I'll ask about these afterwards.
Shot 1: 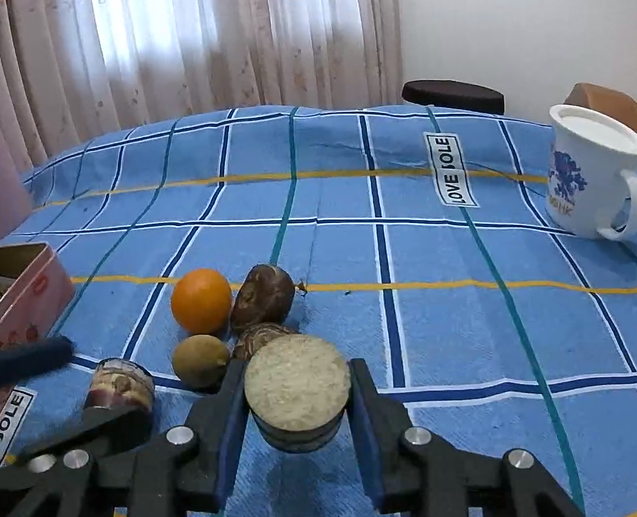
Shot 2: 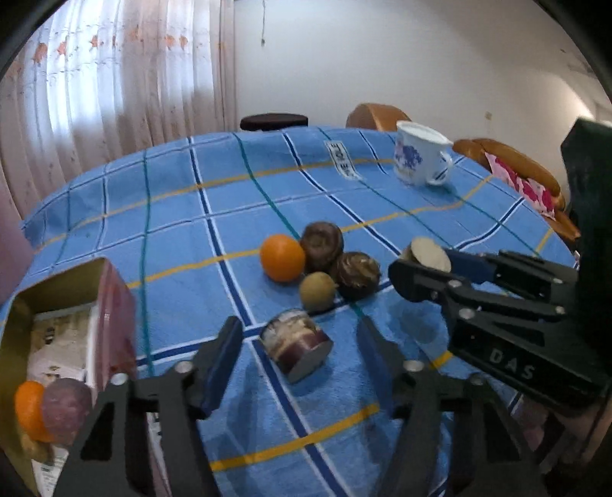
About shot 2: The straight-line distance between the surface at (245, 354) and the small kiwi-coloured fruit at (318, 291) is 2.5 inches.
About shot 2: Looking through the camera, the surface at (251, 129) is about 68.1 inches away.
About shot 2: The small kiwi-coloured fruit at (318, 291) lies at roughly 6.2 inches from the camera.
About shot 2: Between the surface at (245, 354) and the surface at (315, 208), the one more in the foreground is the surface at (245, 354).
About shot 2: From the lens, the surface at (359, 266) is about 6.8 inches away.
